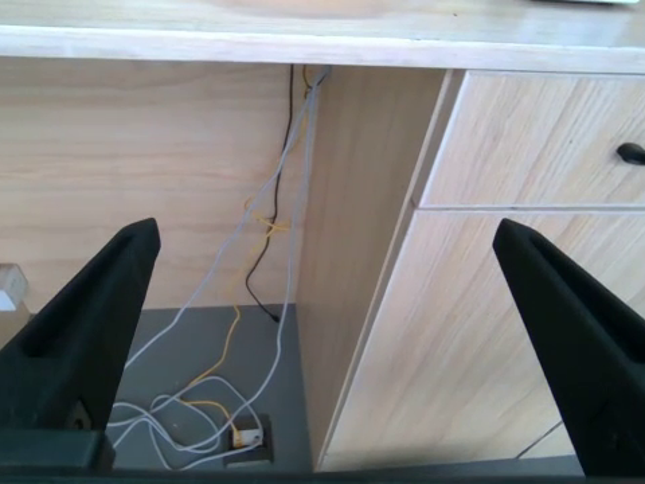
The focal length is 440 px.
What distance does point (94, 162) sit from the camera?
0.853 meters

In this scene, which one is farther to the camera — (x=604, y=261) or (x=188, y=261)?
(x=188, y=261)

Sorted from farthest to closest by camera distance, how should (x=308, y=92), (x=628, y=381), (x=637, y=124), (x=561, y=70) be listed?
(x=308, y=92) > (x=637, y=124) > (x=561, y=70) > (x=628, y=381)

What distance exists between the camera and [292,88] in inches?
31.14

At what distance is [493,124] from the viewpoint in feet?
1.206

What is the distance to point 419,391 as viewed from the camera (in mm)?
682

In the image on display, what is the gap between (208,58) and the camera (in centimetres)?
29.9

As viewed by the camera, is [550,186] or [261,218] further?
[261,218]

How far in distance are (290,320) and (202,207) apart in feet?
1.348

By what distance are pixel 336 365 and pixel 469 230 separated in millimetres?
366

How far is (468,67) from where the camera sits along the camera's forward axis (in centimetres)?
32.5

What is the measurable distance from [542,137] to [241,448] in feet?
2.967

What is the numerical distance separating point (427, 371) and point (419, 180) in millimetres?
338

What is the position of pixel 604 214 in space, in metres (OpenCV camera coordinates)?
(0.290, -0.028, 0.478)

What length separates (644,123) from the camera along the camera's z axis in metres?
0.388

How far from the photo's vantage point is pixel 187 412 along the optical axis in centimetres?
102.7

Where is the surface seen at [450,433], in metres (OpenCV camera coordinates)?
(0.234, 0.356, 0.827)

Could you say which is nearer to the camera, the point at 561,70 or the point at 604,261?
the point at 561,70

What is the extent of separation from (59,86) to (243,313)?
27.23 inches

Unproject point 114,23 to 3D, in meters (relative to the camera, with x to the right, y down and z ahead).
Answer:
(-0.133, -0.139, 0.278)

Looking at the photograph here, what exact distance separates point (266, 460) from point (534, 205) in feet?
2.719

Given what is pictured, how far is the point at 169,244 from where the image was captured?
104.1cm

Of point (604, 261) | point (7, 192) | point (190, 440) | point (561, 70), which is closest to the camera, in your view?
point (561, 70)
